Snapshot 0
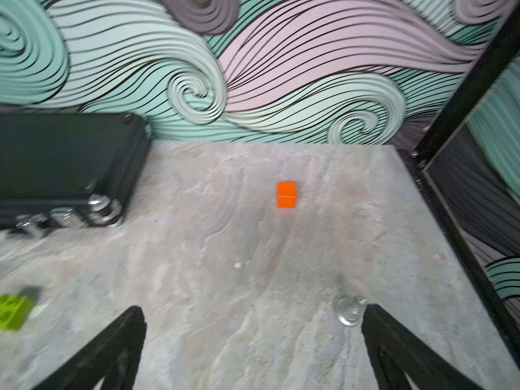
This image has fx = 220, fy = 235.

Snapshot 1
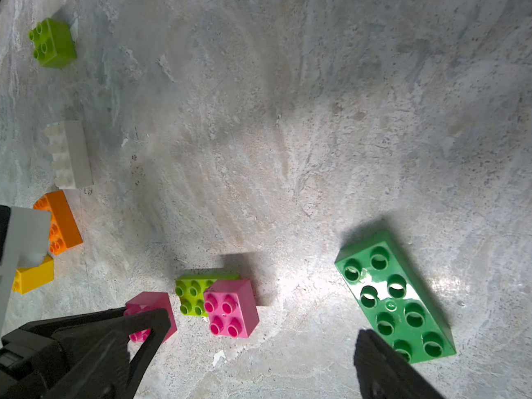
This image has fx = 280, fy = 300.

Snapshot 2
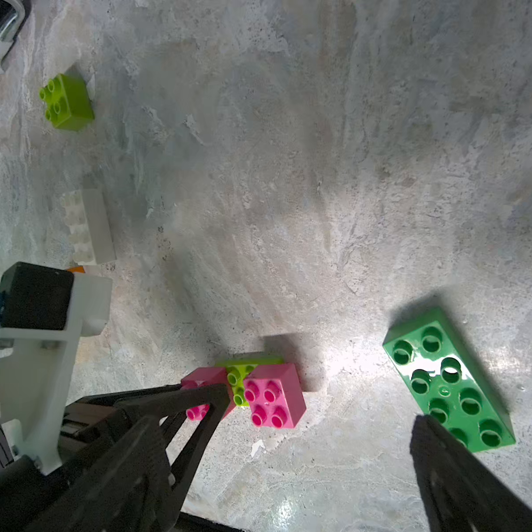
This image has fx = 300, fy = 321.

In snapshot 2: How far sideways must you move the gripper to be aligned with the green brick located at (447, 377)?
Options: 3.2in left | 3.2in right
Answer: 3.2in right
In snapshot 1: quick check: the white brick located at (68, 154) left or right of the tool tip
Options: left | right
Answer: left
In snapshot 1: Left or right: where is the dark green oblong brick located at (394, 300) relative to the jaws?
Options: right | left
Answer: right
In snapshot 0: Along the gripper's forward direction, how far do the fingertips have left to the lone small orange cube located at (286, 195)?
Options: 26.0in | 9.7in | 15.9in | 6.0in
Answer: 9.7in
